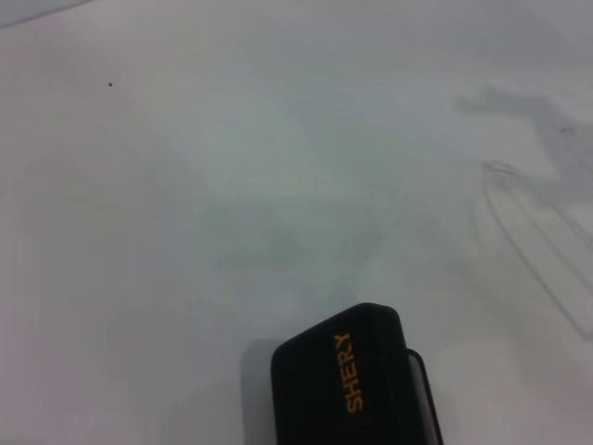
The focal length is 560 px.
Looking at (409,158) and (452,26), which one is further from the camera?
(452,26)

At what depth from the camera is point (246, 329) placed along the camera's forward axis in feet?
0.992

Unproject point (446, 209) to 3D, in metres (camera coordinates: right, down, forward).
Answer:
(0.099, -0.010, 0.362)

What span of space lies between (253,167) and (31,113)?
0.135 meters

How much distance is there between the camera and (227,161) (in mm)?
350

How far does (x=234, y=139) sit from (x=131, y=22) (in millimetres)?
120

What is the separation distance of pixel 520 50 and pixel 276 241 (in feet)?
0.885

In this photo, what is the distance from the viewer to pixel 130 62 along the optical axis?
0.380 meters

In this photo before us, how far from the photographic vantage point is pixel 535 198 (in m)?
0.380

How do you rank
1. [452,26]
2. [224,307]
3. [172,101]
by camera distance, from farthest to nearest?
[452,26]
[172,101]
[224,307]

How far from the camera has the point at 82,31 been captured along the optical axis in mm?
379

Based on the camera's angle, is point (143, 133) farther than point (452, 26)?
No

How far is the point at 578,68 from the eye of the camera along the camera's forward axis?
0.459 meters

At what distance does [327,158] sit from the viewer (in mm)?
364

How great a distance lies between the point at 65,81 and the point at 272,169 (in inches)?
5.52

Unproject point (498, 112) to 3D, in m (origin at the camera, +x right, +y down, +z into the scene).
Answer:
(0.150, -0.081, 0.411)

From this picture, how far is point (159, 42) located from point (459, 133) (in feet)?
0.708

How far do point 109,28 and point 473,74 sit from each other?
26.3cm

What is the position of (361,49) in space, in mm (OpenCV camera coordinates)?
(52, -128, 413)

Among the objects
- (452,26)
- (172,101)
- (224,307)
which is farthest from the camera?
(452,26)

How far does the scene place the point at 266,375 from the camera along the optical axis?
0.293m

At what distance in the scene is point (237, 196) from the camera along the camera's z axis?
341 millimetres

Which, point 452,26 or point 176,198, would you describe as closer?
point 176,198
